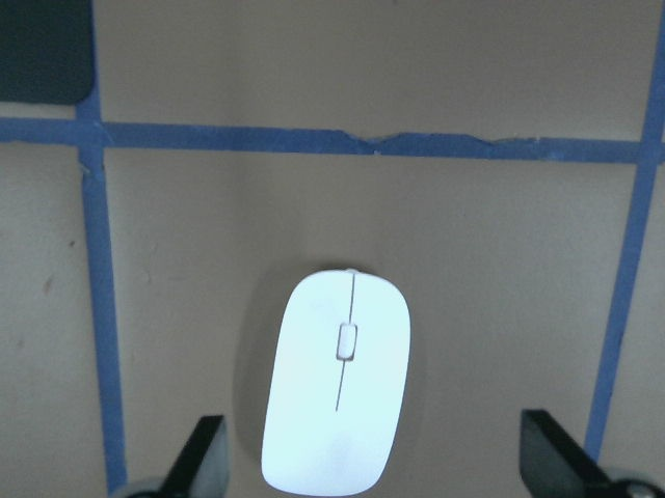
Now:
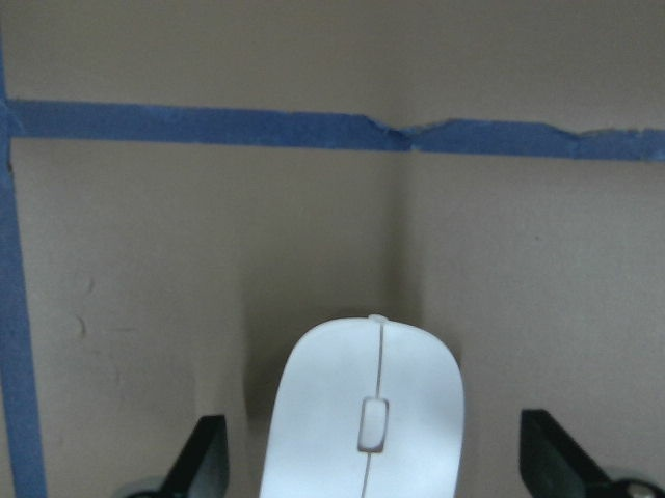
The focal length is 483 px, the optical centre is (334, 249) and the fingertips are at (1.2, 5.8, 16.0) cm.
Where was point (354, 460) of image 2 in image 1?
[333, 365]
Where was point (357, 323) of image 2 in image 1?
[337, 273]
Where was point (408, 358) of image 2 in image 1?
[372, 297]
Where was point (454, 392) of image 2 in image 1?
[404, 322]
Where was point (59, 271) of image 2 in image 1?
[134, 238]
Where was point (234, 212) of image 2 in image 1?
[252, 197]
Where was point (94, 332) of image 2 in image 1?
[156, 281]
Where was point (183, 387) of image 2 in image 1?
[217, 319]
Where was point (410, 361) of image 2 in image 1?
[374, 299]
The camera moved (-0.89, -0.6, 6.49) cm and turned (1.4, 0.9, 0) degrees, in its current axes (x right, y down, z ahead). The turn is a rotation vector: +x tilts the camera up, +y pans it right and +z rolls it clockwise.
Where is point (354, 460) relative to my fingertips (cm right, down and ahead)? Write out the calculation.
In image 1: (333, 365)
Lens distortion: small
Without the rotation = (333, 365) rotated by (-1.4, -0.9, 0) degrees = (325, 378)
Parallax in y = 378 - 460 = -82 px
Pixels from centre = 378 - 249 = 129 px
Depth = (focal length · move down - pixels from centre · move ahead) / parallax = (483 · (-0.6) - 129 · 6.49) / (-82) = (-289.8 - 837.21) / (-82) = -1127.01 / (-82) = 13.7 cm
Right of the camera = (x - centre x) · depth / focal length = (354 - 334) · 13.7 / 483 = 0.6 cm
Down from the camera = (y - centre y) · depth / focal length = (460 - 249) · 13.7 / 483 = 6.0 cm
Offset = (right, down, depth) - fingertips = (0.6, 6.0, 13.7) - (1.2, 5.8, 16.0) = (-0.6, 0.2, -2.3) cm
Between the fingers? yes
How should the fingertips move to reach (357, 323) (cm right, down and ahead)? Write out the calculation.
In image 1: (337, 273)
Lens distortion: small
Without the rotation = (337, 273) rotated by (-1.4, -0.9, 0) degrees = (329, 285)
Parallax in y = 285 - 323 = -38 px
Pixels from centre = 285 - 249 = 36 px
Depth = (focal length · move down - pixels from centre · move ahead) / parallax = (483 · (-0.6) - 36 · 6.49) / (-38) = (-289.8 - 233.64) / (-38) = -523.44 / (-38) = 13.8 cm
Right of the camera = (x - centre x) · depth / focal length = (357 - 334) · 13.8 / 483 = 0.7 cm
Down from the camera = (y - centre y) · depth / focal length = (323 - 249) · 13.8 / 483 = 2.1 cm
Offset = (right, down, depth) - fingertips = (0.7, 2.1, 13.8) - (1.2, 5.8, 16.0) = (-0.5, -3.7, -2.2) cm
Between the fingers? no
